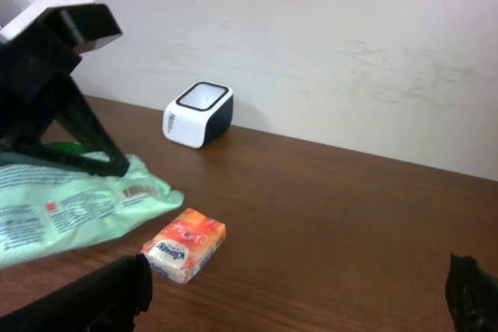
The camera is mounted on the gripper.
Right now, the orange packet is 23.0 cm from the gripper tips.
